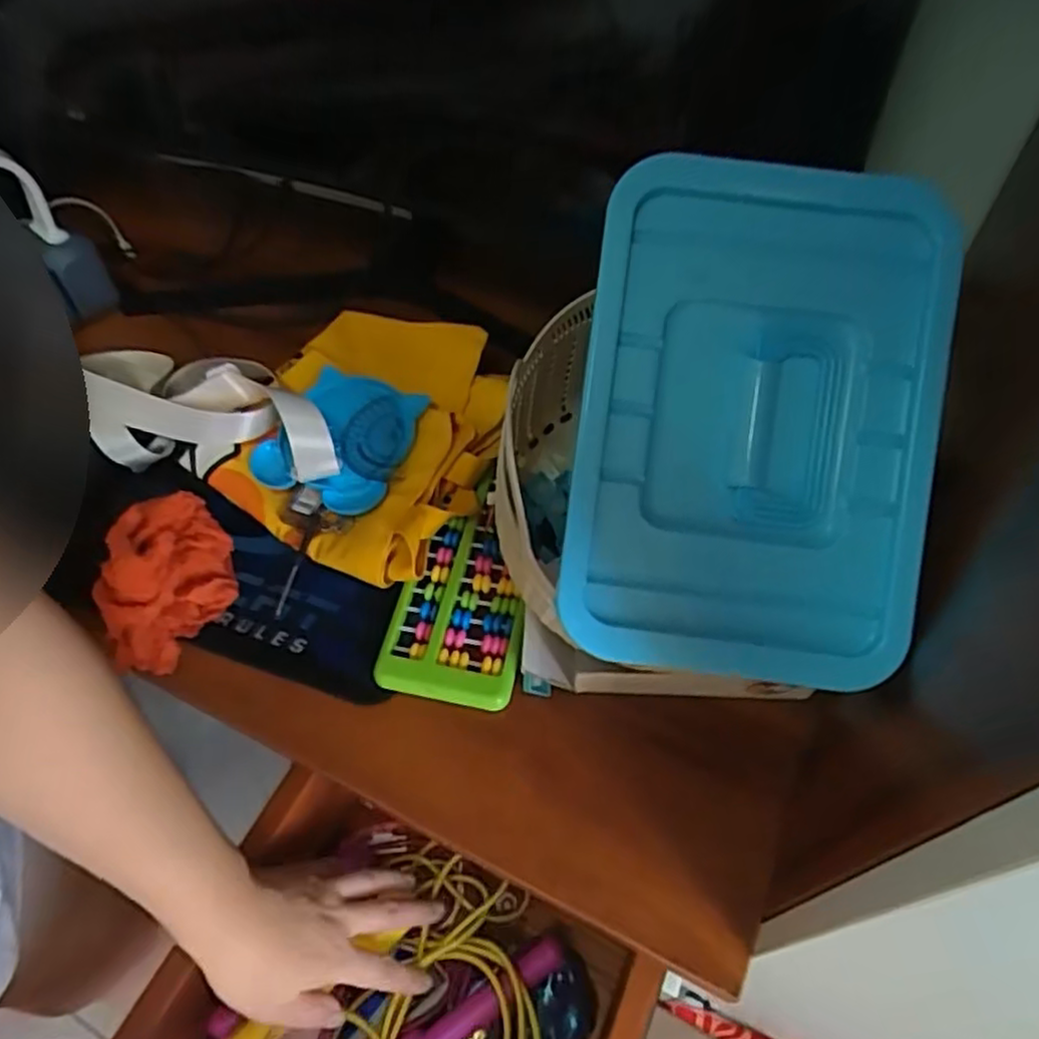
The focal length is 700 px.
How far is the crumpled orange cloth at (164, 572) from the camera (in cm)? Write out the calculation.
Endpoints: (164, 496), (164, 676)
Real size ≈ 12.5 cm
Size in pixels = 676 - 496 = 180 px
Depth = focal length × real size / size in pixels = 700 × 12.5 / 180 = 48.6 cm
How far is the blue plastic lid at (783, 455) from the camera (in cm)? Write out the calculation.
Endpoints: (794, 166), (725, 673)
Real size ≈ 22.1 cm
Size in pixels = √((794 - 725)² + (673 - 166)²) = 512 px
Depth = focal length × real size / size in pixels = 700 × 22.1 / 512 = 30.2 cm
